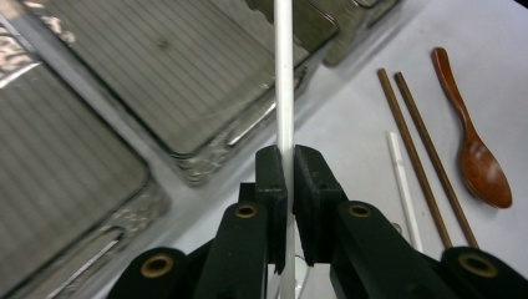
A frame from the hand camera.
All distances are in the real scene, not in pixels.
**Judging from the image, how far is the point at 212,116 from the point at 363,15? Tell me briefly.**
About 15.1cm.

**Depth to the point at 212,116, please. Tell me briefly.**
Around 24.1cm.

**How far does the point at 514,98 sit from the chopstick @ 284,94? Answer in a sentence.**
It comes to 34.7cm.

